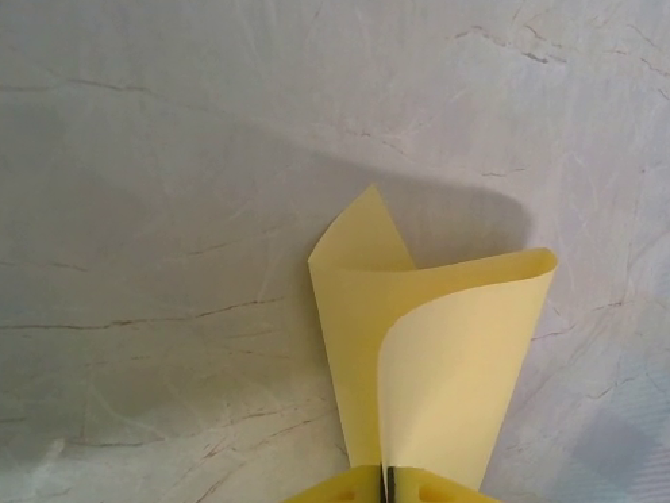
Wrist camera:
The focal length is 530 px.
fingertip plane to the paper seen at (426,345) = 1.2 inches
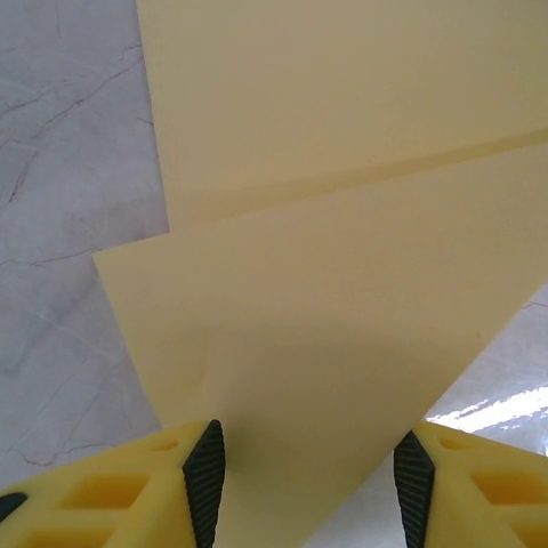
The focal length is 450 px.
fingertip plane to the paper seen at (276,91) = 1.9 inches
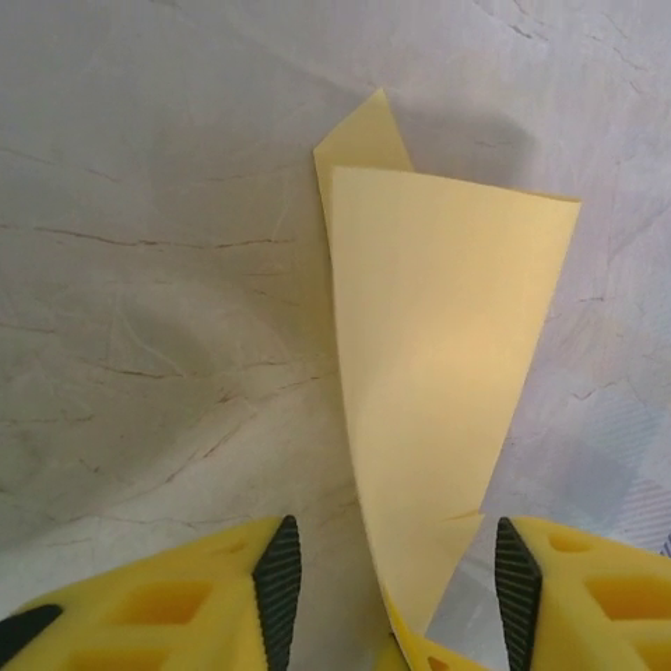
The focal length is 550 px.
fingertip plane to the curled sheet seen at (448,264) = 2.4 inches
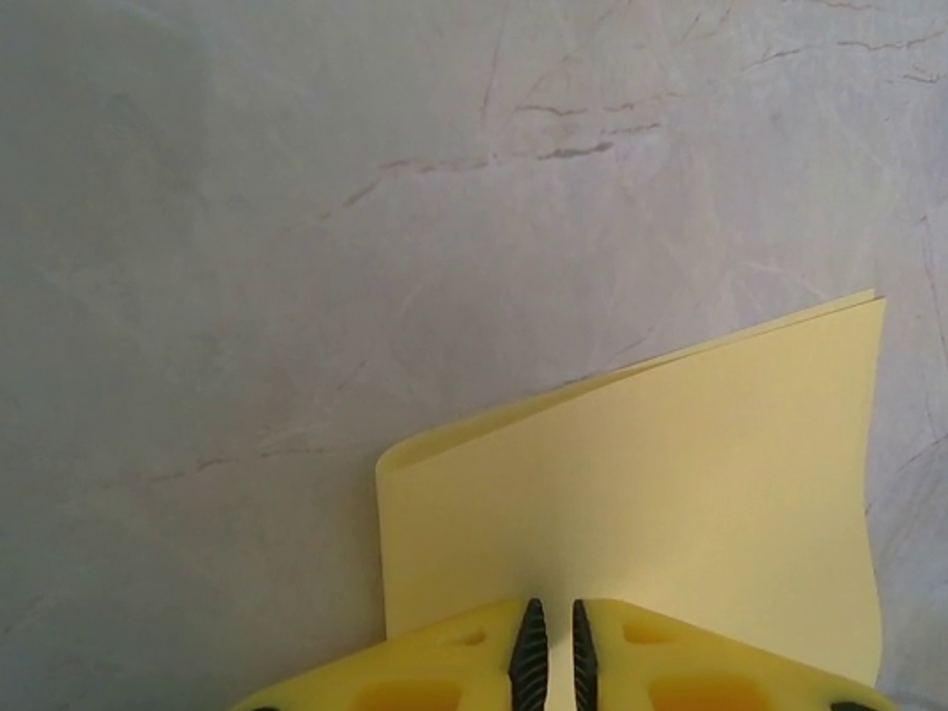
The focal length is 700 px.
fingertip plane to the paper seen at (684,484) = 0.7 inches
